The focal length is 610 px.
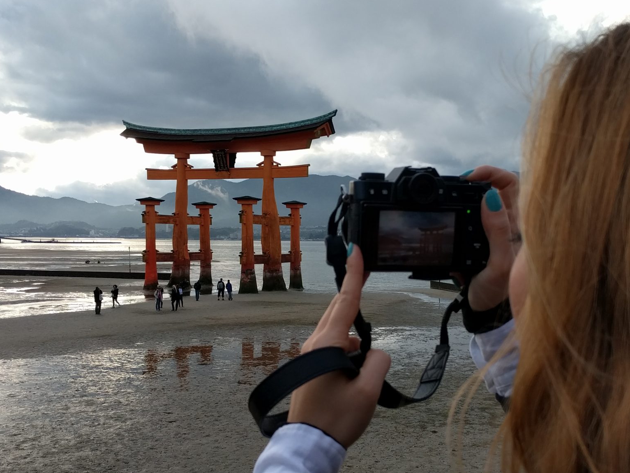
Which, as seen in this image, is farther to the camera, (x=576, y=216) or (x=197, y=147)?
(x=197, y=147)

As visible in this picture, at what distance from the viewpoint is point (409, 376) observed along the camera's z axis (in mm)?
9881

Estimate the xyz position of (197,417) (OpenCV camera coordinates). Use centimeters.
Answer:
(-153, 238, 794)

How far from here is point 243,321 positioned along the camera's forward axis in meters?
17.3

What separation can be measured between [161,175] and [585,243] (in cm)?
2780

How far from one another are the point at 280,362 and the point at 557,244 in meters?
10.8

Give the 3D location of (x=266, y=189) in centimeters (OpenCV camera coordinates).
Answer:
(-193, -184, 2553)

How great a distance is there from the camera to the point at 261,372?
10.6 metres

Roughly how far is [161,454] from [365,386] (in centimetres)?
617

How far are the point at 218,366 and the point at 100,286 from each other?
25871 millimetres

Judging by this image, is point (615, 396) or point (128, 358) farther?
point (128, 358)

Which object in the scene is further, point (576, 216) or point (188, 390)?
point (188, 390)

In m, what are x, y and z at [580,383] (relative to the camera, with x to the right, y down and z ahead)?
(0.32, 0.18, 0.70)

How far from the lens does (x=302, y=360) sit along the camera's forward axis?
3.20ft

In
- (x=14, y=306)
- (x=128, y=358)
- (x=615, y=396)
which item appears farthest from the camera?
(x=14, y=306)

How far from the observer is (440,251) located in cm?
143

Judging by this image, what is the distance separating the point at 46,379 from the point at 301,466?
430 inches

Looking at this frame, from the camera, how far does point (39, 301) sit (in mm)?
26499

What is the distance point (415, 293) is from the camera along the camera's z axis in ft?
94.0

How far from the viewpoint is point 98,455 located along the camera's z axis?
6.59 metres

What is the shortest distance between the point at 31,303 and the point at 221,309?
395 inches

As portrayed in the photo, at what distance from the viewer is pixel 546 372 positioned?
713 millimetres

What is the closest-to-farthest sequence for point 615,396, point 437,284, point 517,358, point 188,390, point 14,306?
point 615,396 → point 517,358 → point 188,390 → point 14,306 → point 437,284
